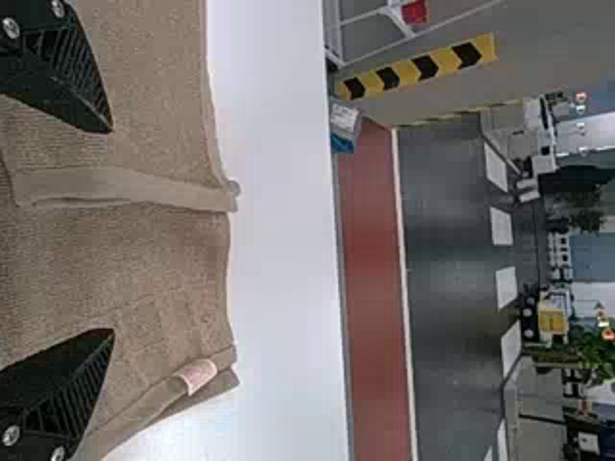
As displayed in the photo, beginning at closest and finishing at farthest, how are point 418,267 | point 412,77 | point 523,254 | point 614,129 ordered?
point 412,77 → point 418,267 → point 523,254 → point 614,129

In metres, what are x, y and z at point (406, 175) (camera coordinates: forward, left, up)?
(3.291, -0.757, 0.424)

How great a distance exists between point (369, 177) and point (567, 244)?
45.162ft

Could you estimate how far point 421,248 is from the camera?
3.456 m

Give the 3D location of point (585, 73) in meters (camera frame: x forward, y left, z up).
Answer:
(2.215, -1.405, 0.797)

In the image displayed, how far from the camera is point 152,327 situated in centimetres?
29.1

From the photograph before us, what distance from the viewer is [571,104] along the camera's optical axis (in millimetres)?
11071

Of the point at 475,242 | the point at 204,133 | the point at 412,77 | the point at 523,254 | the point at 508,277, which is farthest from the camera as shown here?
the point at 523,254

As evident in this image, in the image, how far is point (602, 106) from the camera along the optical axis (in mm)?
12029

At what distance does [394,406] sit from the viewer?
2.718 metres

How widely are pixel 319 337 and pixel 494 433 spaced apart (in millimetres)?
5862

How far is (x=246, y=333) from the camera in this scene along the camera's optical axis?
1.234ft

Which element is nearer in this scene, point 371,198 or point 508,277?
point 371,198

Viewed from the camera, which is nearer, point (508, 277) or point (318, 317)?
point (318, 317)

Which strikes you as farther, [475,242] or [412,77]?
[475,242]

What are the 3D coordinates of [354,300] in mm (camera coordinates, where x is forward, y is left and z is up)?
(2357, -257, -391)

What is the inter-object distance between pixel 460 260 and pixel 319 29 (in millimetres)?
4387

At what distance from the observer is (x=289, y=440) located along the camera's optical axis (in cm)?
41.4

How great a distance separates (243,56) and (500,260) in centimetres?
701.4

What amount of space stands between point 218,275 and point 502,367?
6723 millimetres

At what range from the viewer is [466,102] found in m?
2.513

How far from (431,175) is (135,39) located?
3.824 metres

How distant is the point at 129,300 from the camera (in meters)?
0.277
